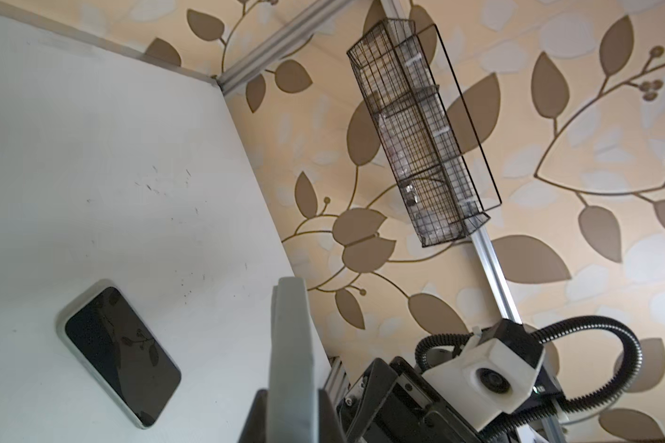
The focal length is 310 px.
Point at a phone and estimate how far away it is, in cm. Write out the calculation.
Position in the image: (120, 354)
Opposite edges: (82, 303), (163, 408)
Apparent span = √((163 − 82)² + (408 − 303)²) = 133 px
Physical span ≈ 14.8 cm
Distance = focal length × physical span ÷ apparent span = 310 × 14.8 ÷ 133 = 34.5 cm
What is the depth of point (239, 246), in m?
0.612
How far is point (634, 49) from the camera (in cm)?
51.7
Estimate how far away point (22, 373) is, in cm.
28.1
